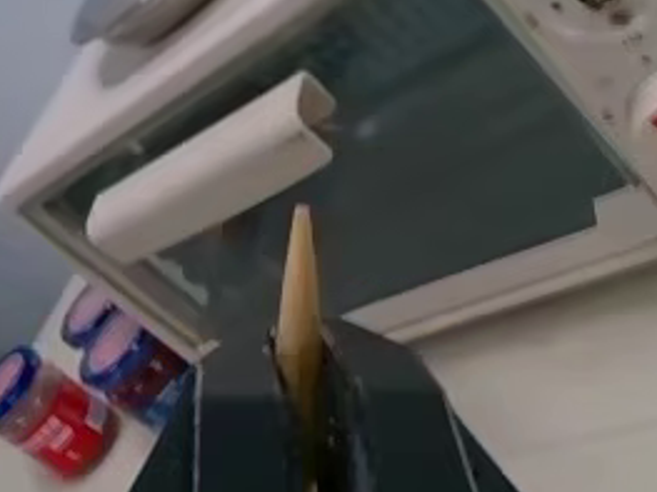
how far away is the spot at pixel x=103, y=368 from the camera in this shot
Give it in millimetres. That's 567 millimetres.
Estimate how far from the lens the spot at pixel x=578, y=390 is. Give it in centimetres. Looks like 41.7 centimetres.
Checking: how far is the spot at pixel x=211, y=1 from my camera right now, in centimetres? Roughly 41.6 centimetres from the viewpoint.
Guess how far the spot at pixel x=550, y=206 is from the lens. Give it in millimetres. About 393 millimetres.
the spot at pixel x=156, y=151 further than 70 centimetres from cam No.
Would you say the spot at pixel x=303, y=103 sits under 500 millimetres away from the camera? Yes.
